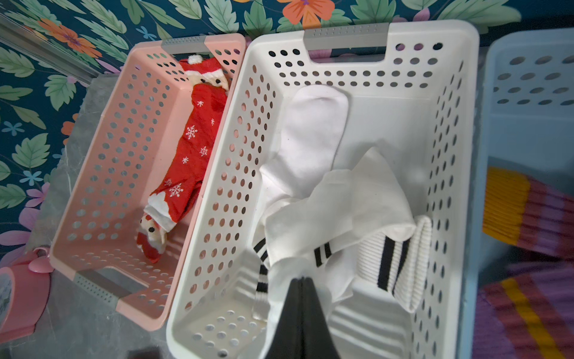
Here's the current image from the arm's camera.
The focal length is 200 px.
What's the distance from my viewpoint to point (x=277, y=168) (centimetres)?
Approximately 26 centimetres
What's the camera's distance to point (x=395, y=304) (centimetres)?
Approximately 20 centimetres
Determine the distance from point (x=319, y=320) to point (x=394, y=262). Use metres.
Approximately 0.16 metres
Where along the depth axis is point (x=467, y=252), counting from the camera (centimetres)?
Approximately 13 centimetres
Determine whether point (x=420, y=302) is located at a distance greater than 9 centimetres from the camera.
Yes
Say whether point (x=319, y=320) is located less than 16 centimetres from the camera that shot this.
Yes
